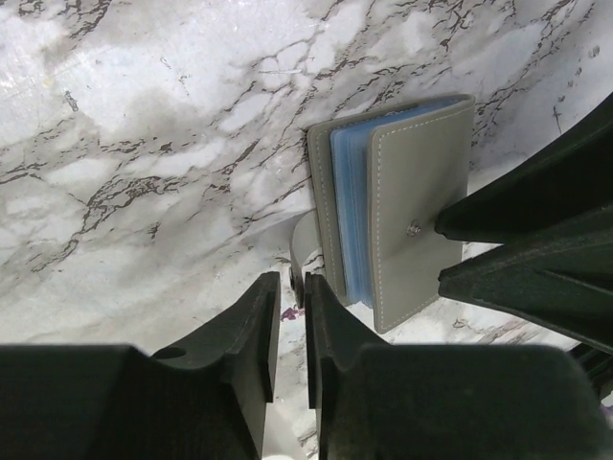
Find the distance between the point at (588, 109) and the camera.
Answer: 22.8 cm
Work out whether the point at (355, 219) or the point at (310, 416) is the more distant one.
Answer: the point at (310, 416)
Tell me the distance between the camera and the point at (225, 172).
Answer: 16.1 cm
